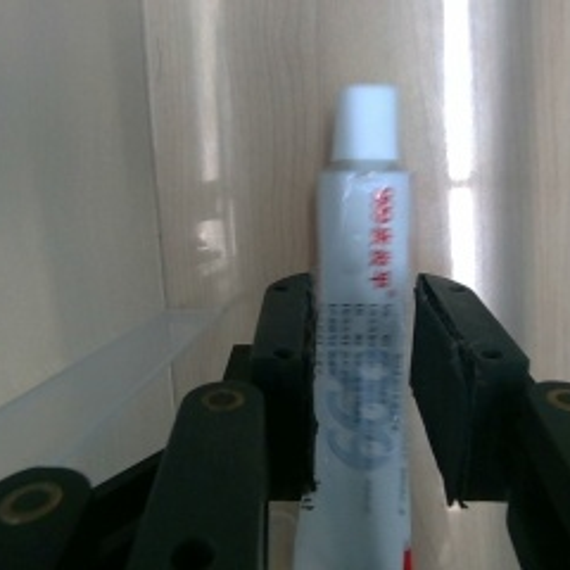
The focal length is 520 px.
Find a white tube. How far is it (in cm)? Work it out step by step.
Position in the image: (364, 238)
Opposite edges: (317, 327), (407, 327)
Apparent span = 407 - 317 = 90 px
True span ≈ 1.6 cm
Distance from the camera = focal length * true span / apparent span = 520 * 1.6 / 90 = 9.2 cm
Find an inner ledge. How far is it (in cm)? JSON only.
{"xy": [55, 381], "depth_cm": 13.9}
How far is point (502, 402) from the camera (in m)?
0.075
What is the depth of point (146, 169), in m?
0.133
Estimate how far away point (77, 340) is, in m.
0.141
